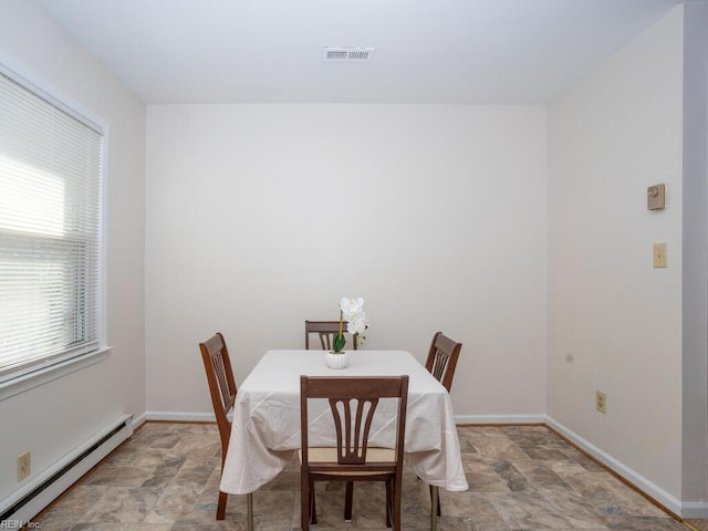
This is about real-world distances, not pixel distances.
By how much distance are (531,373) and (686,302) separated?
1.51m

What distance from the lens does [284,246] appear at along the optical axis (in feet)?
11.1

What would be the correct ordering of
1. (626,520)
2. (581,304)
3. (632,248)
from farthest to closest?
(581,304) → (632,248) → (626,520)

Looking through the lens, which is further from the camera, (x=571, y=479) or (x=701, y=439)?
(x=571, y=479)

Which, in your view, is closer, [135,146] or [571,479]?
[571,479]

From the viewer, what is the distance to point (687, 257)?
212 centimetres

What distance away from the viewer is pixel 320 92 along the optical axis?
3.18m

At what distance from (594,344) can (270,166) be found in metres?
2.77

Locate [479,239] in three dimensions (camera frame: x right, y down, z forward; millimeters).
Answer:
(1046, -217, 3416)

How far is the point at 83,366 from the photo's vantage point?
2.51 meters

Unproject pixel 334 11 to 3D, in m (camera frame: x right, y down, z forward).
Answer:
(-0.10, -1.35, 2.18)

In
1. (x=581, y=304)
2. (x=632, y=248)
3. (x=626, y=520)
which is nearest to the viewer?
(x=626, y=520)

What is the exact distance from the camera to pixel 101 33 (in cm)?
239

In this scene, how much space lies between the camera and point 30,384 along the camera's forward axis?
205 cm

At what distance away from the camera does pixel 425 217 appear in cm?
341

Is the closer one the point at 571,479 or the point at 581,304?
the point at 571,479

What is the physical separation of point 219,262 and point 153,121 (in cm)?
129

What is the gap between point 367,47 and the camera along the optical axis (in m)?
2.53

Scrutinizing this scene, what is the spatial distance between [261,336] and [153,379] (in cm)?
97

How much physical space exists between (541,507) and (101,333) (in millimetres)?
2882

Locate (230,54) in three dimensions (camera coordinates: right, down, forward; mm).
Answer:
(-789, -1348, 2623)

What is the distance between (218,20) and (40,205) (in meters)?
1.39

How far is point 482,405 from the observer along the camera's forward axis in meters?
3.41
